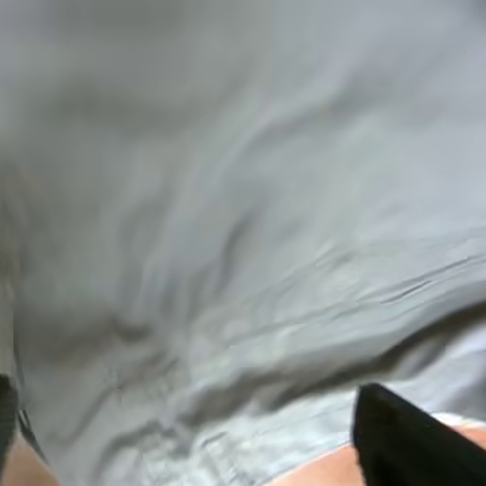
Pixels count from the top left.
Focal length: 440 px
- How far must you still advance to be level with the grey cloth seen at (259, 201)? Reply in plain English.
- 12.2 centimetres from the fingertips.
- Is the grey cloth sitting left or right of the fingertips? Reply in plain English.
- The grey cloth? right.
